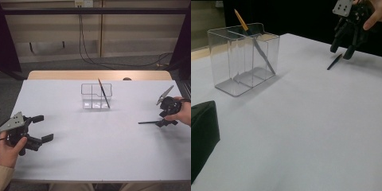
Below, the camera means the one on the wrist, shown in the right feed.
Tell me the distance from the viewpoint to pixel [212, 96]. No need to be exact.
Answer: 29 cm, roughly.
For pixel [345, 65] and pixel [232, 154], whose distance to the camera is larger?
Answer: pixel [345, 65]
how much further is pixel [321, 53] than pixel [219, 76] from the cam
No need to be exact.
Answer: 26 cm behind.
